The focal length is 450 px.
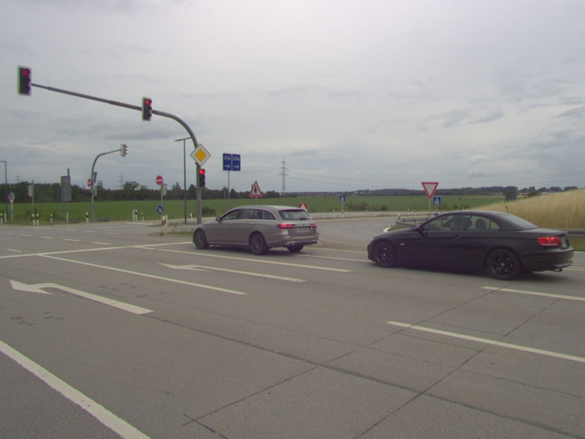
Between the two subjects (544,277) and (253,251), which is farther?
(253,251)

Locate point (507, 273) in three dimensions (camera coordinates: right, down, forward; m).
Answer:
(4.27, 1.04, 8.80)

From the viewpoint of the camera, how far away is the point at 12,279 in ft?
31.3

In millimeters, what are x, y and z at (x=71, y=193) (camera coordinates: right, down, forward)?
(-20773, -2368, 42649)

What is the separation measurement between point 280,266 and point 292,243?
2230 millimetres

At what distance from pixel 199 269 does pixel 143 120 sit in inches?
470

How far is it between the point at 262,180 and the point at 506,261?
18.2m

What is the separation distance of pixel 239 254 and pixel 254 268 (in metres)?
3.64

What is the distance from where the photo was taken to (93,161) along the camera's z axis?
135 feet

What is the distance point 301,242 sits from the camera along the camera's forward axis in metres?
13.5

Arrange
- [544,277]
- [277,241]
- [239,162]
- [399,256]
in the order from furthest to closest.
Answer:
[239,162]
[277,241]
[399,256]
[544,277]

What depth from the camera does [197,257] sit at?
1326 centimetres

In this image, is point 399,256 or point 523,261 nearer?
point 523,261

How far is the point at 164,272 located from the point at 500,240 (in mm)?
7268

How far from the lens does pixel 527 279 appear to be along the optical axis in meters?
8.87

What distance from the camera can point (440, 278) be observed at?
29.9 feet

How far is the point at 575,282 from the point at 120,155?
37.1 m

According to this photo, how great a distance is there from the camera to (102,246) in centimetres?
1761

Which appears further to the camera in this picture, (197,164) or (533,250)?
(197,164)

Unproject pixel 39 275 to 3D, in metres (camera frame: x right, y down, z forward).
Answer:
(-5.55, 1.19, 10.08)

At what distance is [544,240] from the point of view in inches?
330

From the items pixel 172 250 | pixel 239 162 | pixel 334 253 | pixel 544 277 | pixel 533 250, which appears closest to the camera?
pixel 533 250

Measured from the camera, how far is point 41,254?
49.0 feet
